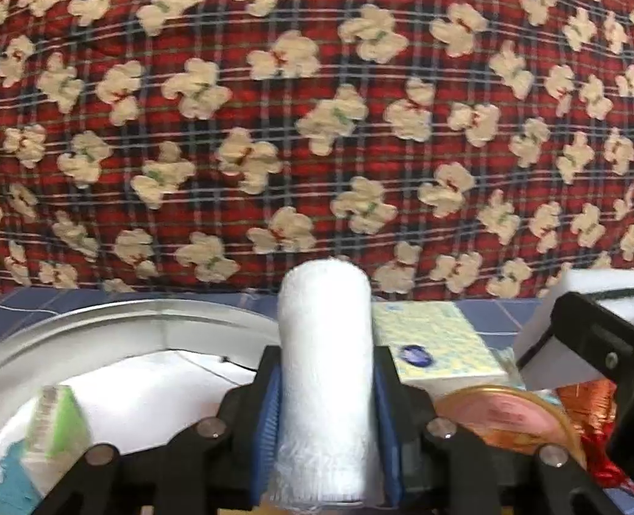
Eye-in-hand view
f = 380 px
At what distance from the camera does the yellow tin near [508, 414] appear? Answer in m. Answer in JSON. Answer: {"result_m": 0.194}
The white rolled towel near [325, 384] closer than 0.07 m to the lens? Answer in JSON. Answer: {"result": false}
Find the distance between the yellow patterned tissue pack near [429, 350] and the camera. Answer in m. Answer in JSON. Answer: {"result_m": 0.267}
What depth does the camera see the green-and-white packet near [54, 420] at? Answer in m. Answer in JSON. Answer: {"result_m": 0.157}
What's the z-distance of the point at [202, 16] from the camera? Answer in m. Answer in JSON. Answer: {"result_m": 0.341}
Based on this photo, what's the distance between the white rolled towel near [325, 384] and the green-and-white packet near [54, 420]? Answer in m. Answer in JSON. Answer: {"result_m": 0.172}
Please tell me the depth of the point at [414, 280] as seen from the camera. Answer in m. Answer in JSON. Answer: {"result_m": 0.498}
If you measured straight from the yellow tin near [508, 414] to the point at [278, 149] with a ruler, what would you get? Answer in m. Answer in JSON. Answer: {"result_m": 0.344}
